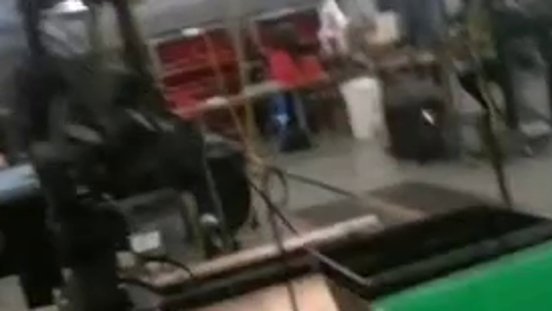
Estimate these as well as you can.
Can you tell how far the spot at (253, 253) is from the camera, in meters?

0.934

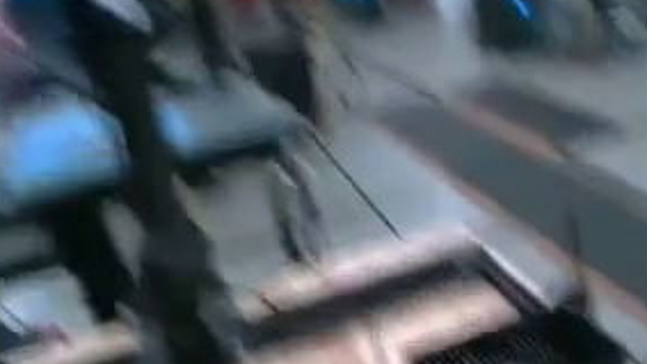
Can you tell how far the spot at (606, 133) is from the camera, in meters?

4.046

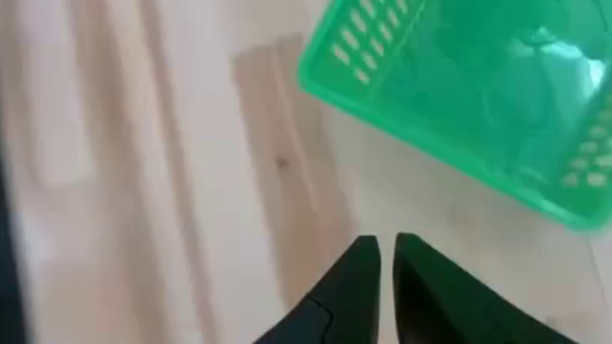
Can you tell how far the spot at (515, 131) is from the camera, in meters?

0.202

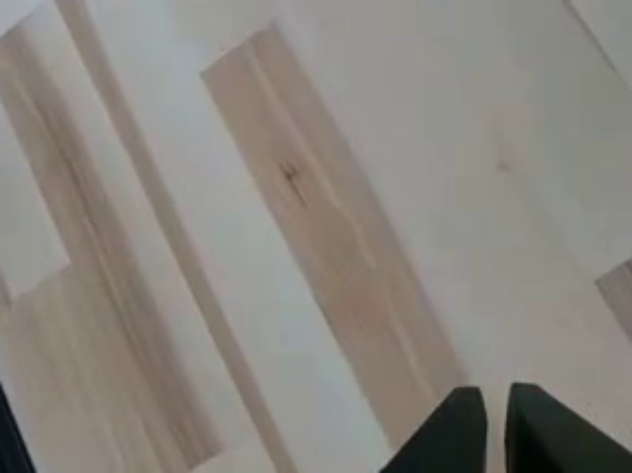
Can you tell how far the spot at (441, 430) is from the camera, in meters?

0.084

